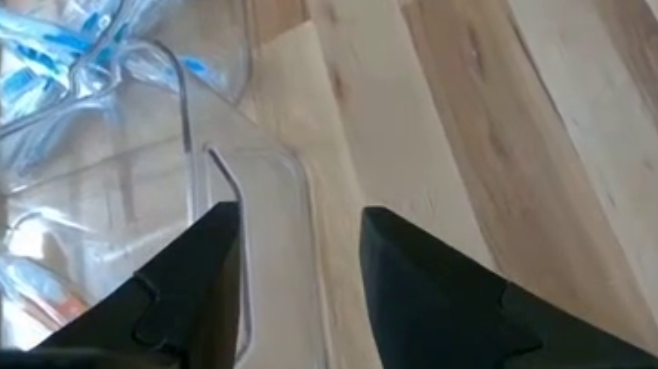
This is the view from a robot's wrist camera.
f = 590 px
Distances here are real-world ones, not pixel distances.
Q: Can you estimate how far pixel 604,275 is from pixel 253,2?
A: ~223 millimetres
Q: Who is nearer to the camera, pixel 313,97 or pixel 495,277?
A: pixel 495,277
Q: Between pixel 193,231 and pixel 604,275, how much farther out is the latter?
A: ~129 millimetres
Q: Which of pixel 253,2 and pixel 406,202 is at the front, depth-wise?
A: pixel 406,202
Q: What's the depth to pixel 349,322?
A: ~256 millimetres
